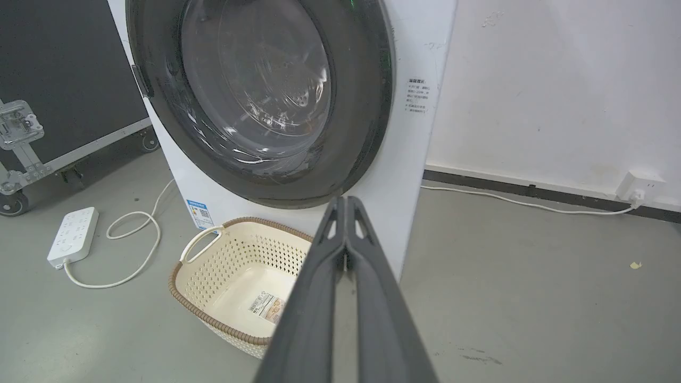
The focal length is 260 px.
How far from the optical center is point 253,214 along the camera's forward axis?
657mm

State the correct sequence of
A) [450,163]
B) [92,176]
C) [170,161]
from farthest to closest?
[92,176]
[450,163]
[170,161]

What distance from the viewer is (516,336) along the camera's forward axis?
0.55m

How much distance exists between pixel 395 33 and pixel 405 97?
0.274 ft

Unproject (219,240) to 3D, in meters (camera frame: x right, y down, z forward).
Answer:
(-0.284, 0.121, 0.617)

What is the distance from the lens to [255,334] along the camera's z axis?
0.56m

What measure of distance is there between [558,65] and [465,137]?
316mm

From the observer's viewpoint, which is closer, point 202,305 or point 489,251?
point 202,305

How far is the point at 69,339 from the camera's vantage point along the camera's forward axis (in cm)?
55.2

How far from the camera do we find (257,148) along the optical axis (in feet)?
1.82

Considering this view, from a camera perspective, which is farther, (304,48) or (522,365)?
(522,365)

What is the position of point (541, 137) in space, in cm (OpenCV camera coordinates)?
(65.3, -16.7, 81.9)

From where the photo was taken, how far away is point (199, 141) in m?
0.54

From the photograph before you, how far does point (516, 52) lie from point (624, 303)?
2.330 feet

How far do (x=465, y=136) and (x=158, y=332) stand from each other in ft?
3.41

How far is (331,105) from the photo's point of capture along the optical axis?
0.40m

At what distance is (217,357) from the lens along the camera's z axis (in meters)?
0.53

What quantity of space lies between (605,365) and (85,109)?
5.622 ft

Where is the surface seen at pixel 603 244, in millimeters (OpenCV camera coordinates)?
(796, 166, 745)

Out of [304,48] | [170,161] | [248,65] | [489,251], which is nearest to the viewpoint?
[304,48]

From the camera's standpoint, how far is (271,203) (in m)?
0.55

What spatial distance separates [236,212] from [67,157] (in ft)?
2.62

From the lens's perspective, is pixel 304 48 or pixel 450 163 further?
pixel 450 163
